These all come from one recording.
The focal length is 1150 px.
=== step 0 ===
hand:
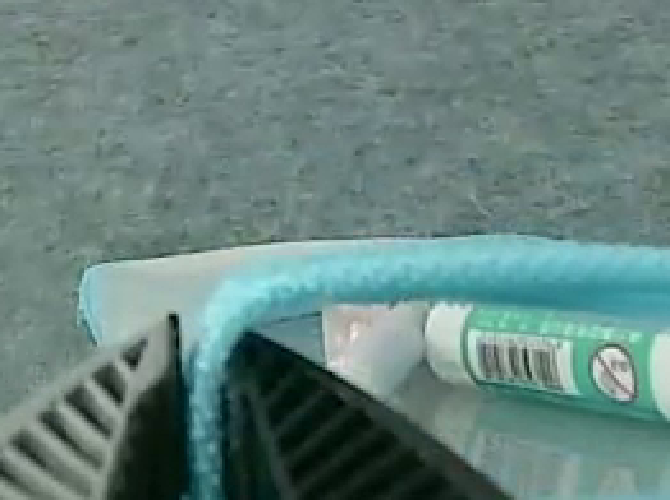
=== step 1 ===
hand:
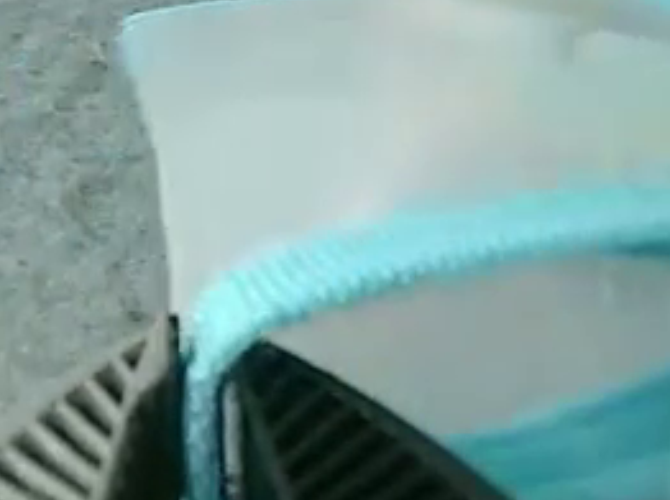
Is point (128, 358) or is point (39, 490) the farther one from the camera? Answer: Of point (128, 358) and point (39, 490), the more remote from the camera is point (128, 358).
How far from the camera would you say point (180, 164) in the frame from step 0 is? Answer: Seen from the camera, point (180, 164) in the frame from step 0 lies at a depth of 34.0 centimetres.
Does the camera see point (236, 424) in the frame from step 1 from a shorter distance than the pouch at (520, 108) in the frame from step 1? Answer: yep
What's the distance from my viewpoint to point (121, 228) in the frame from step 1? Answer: Relative to the camera, point (121, 228) in the frame from step 1 sits at a depth of 25.6 centimetres.
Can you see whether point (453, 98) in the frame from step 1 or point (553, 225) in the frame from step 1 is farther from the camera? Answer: Measured from the camera, the farther of point (453, 98) in the frame from step 1 and point (553, 225) in the frame from step 1 is point (453, 98) in the frame from step 1.
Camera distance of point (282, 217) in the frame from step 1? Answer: The camera's distance to point (282, 217) in the frame from step 1 comes out to 23.8 centimetres.
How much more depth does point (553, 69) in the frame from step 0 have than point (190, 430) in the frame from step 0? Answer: Relative to point (190, 430) in the frame from step 0, point (553, 69) in the frame from step 0 is further back by 23.1 centimetres.
